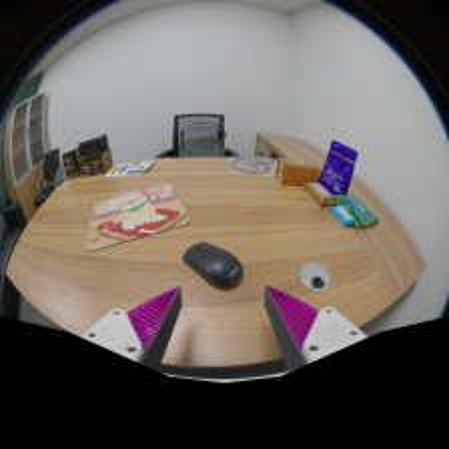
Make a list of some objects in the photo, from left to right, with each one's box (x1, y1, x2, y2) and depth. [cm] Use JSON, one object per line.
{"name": "brown cardboard box", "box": [80, 148, 112, 176], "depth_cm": 56.4}
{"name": "cartoon mouse pad", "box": [86, 184, 188, 251], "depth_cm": 41.2}
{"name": "black office chair", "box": [156, 114, 239, 158], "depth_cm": 120.4}
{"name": "black computer mouse", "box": [182, 243, 243, 289], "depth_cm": 27.4}
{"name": "brown cardboard box", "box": [279, 160, 321, 186], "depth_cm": 54.8}
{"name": "purple snack bag", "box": [319, 140, 357, 194], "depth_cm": 49.7}
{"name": "blue small packet", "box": [331, 206, 355, 227], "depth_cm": 43.3}
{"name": "green tissue pack", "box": [335, 194, 379, 229], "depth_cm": 41.7}

